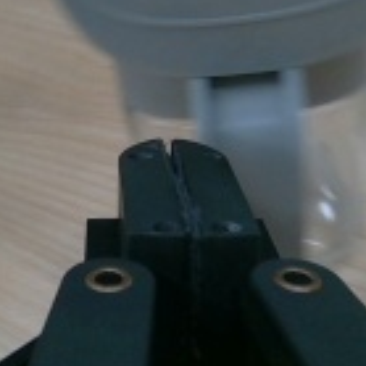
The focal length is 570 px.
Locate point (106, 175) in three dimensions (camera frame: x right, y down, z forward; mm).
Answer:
(-34, -4, 246)

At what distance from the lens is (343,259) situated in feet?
0.648

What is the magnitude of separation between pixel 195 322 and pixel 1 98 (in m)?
0.255

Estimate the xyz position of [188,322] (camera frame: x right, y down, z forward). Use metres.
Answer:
(0.000, 0.020, 0.083)

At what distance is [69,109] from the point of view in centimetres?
28.7

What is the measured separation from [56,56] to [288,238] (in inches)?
10.12

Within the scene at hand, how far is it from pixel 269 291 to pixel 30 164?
204 millimetres

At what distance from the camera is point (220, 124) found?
0.107 metres

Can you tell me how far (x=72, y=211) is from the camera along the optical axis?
0.231 metres

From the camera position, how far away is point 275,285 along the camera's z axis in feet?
0.240

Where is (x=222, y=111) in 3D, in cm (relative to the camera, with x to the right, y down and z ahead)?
(0.7, -1.3, 10.8)

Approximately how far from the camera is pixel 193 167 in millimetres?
101

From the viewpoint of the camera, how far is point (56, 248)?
217 mm

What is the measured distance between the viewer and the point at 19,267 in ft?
0.695

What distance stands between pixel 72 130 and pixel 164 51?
16.8 centimetres

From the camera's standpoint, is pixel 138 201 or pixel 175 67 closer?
pixel 138 201

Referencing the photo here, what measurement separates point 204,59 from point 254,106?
0.046ft

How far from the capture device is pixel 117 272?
0.074 meters

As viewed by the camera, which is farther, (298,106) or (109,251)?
(298,106)

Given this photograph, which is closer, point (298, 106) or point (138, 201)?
point (138, 201)

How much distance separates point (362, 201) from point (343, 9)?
11.9 centimetres
